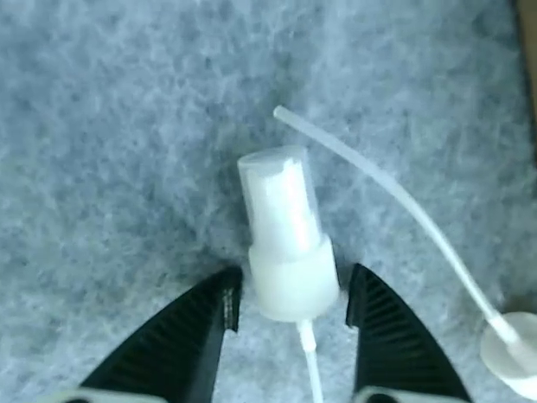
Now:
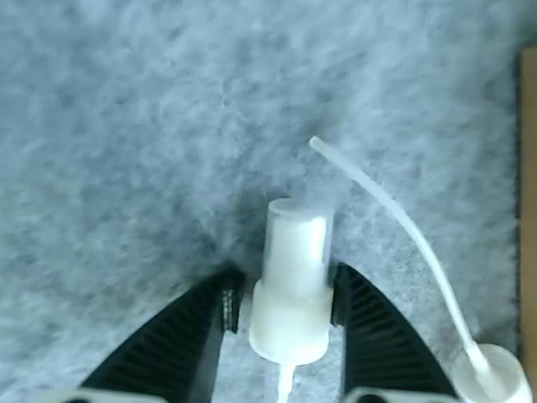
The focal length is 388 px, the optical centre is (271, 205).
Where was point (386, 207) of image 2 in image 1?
[371, 175]
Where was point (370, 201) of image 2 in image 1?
[354, 169]
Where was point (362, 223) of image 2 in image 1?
[351, 193]
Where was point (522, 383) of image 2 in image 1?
out of view
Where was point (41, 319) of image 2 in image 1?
[43, 316]
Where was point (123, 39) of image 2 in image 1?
[64, 35]
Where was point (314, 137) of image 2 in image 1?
[278, 107]
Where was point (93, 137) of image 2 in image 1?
[56, 138]
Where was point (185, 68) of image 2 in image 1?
[131, 55]
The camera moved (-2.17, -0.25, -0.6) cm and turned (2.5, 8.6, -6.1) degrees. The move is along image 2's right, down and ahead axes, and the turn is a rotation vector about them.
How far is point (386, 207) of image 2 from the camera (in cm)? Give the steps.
Same point in image 1: (371, 175)
Lens distortion: small
With the camera's turn undone = (371, 175) rotated by (-2.5, -8.6, 6.1) degrees = (312, 200)
Parallax in x = 312 - 386 = -74 px
Pixels from centre = 312 - 271 = 41 px
Depth = (focal length * move right - pixels from centre * move ahead) / parallax = (388 * (-2.17) - 41 * (-0.6)) / (-74) = (-841.96 - (-24.6)) / (-74) = -817.36 / (-74) = 11.0 cm
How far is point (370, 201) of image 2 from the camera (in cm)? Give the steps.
Same point in image 1: (354, 169)
Lens distortion: small
With the camera's turn undone = (354, 169) rotated by (-2.5, -8.6, 6.1) degrees = (297, 192)
Parallax in x = 297 - 370 = -73 px
Pixels from centre = 297 - 271 = 26 px
Depth = (focal length * move right - pixels from centre * move ahead) / parallax = (388 * (-2.17) - 26 * (-0.6)) / (-73) = (-841.96 - (-15.6)) / (-73) = -826.36 / (-73) = 11.3 cm
